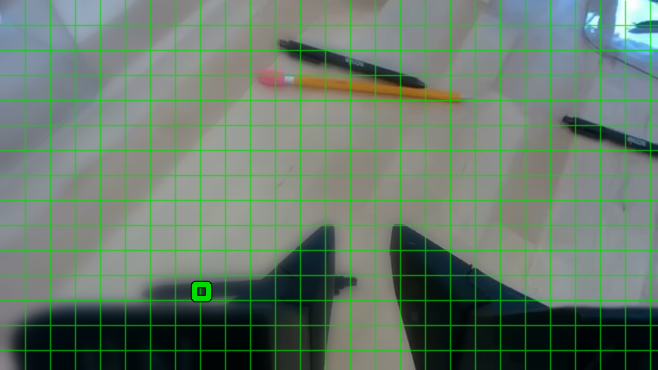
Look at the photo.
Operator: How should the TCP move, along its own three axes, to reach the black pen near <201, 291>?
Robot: 9.9 centimeters left, 8.7 centimeters down and 9.1 centimeters forward to get there.
